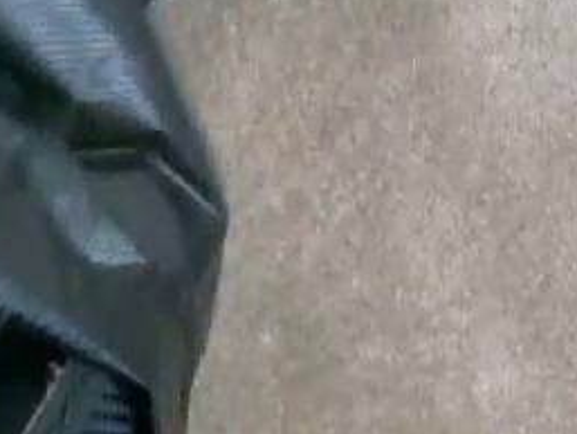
Where along the depth axis is the spot at pixel (301, 430), counting from the camera?
approx. 0.468 metres
how far is the spot at pixel (564, 138) from the spot at pixel (481, 111) in real life
approx. 0.055 metres
Which is the more distant of the spot at pixel (564, 138) and the spot at pixel (207, 5)?
the spot at pixel (207, 5)
Range to the spot at pixel (382, 190)?
approx. 0.474 metres
Is the spot at pixel (481, 111) out past 1 metre from the camera?
nope
At what distance from the camera does the spot at pixel (261, 414) appear?
approx. 0.482 metres
How far is it from the spot at pixel (382, 190) over to the spot at pixel (301, 430)?
approx. 0.126 metres
From where this photo was taken, how far away is the spot at pixel (241, 181)?
approx. 0.516 metres
